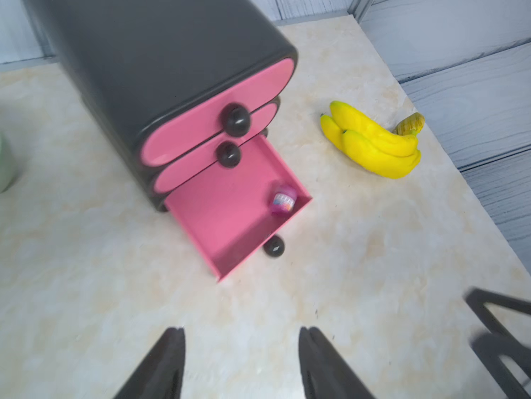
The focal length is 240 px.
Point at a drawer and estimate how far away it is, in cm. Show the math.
Position in the image: (199, 157)
Edges: (153, 188), (277, 107)
Apparent span = sqrt((277 - 153)^2 + (188 - 107)^2) = 148 px
Actual span: about 16.7 cm
Depth = focal length * actual span / apparent span = 240 * 16.7 / 148 = 27.1 cm
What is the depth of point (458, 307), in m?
0.359
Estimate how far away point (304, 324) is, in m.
0.314
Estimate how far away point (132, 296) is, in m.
0.291
